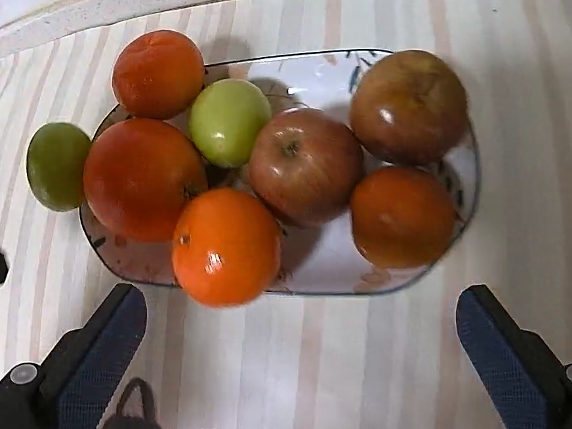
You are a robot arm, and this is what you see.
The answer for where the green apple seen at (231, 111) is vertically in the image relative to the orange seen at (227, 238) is up.
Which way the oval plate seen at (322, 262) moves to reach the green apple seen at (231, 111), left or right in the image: left.
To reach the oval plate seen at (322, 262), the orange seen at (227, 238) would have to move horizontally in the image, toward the right.
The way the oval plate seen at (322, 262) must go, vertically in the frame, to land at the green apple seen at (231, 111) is up.
